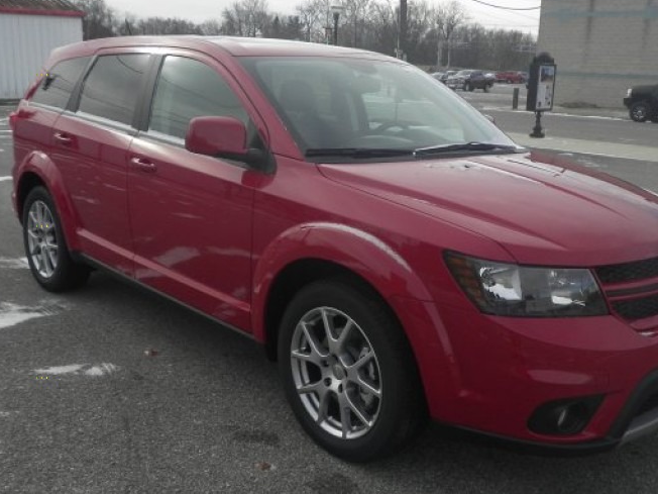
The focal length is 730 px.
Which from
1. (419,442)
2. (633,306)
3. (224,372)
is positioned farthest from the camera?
(224,372)

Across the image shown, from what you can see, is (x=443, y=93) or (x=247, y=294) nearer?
(x=247, y=294)

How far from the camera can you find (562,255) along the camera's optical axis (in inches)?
98.3

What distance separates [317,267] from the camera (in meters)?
3.06

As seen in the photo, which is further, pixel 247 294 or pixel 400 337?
pixel 247 294

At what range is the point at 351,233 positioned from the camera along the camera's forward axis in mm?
2840

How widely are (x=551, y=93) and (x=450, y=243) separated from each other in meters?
16.7

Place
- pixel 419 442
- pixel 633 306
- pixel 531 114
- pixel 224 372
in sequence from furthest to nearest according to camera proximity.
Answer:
pixel 531 114
pixel 224 372
pixel 419 442
pixel 633 306

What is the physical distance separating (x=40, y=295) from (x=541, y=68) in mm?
15213

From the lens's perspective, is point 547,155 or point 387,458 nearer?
point 387,458

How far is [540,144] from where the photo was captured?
1682cm

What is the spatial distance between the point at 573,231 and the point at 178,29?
185 ft

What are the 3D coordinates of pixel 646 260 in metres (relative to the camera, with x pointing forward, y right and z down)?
(2.68, 1.18, 0.05)

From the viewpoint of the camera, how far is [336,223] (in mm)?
2913

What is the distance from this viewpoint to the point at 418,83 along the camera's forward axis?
14.1ft

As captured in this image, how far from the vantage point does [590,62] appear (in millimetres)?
36652

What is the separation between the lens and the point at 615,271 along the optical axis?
2.57 metres

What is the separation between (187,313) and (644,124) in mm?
25307

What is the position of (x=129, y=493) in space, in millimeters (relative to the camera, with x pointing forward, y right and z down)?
(2815, -770, 952)

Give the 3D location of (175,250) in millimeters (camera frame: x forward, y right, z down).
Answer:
(3839, -807, 17)

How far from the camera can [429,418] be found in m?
2.86

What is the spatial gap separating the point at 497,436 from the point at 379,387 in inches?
19.8

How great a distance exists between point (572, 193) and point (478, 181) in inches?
15.4
